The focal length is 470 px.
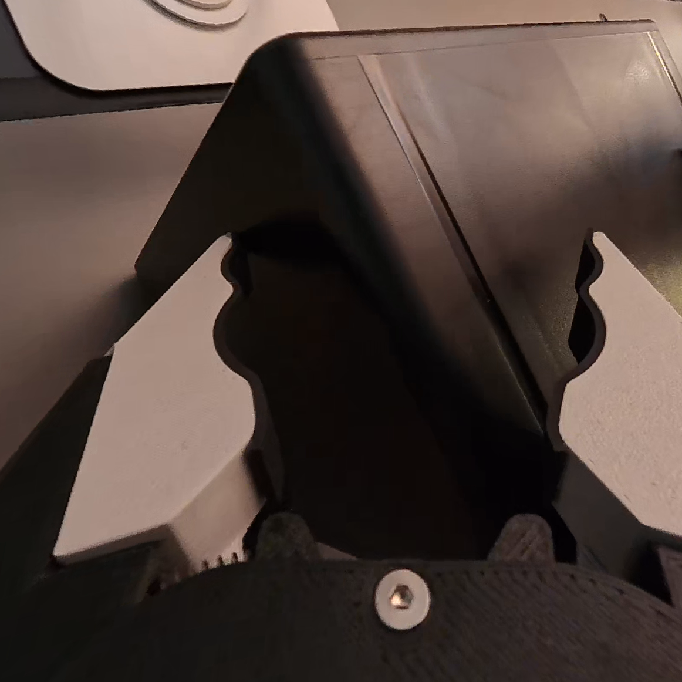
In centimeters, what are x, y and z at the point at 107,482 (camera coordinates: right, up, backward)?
(-3.1, -1.9, -7.6)

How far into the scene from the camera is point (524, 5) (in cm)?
53.6

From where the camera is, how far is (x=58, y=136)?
28.0cm

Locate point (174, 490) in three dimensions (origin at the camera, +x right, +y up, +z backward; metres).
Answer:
(-0.022, -0.020, -0.074)

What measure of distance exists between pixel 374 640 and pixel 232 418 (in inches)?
1.56

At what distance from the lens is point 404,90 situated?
0.116m

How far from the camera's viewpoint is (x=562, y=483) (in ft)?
0.230

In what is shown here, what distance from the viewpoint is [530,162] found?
13.6 centimetres

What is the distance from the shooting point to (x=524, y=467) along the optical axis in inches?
4.55

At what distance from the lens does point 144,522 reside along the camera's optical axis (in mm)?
71

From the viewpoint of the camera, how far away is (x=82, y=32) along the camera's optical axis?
0.288 meters

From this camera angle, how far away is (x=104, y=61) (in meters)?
0.292

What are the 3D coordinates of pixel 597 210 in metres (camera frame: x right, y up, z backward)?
(0.092, 0.046, -0.151)
